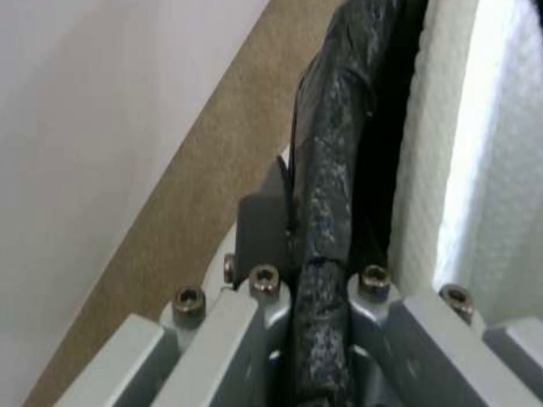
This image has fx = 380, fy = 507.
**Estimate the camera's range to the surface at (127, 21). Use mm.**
320 millimetres.

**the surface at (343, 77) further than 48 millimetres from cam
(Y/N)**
Y.

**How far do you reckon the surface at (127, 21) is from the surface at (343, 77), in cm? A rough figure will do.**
27 centimetres.

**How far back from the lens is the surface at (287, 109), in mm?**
656 millimetres.

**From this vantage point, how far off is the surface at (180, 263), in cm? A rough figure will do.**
51 centimetres.

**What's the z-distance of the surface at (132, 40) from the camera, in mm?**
341 millimetres.

